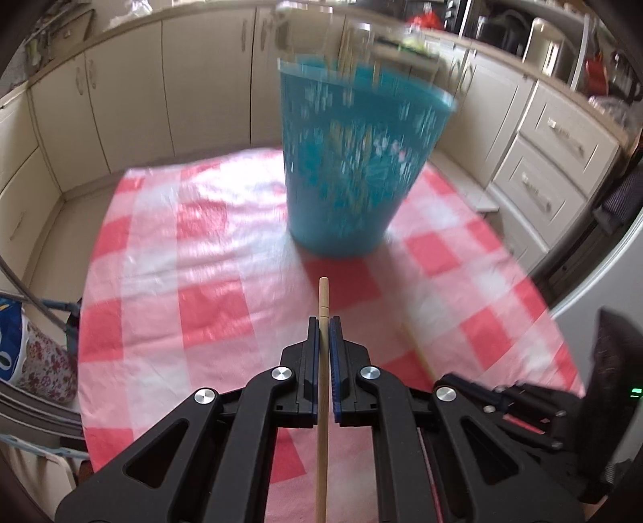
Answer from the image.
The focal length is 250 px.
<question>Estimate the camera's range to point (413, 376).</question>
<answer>about 166 millimeters</answer>
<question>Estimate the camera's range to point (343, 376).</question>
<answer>about 76 millimeters</answer>
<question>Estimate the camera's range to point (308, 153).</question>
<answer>about 150 millimeters</answer>
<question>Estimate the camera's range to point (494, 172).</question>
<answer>about 677 millimeters</answer>
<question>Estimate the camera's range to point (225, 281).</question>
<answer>about 195 millimeters</answer>
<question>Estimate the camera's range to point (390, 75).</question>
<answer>about 168 millimeters</answer>
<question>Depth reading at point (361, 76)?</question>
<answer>about 179 millimeters</answer>
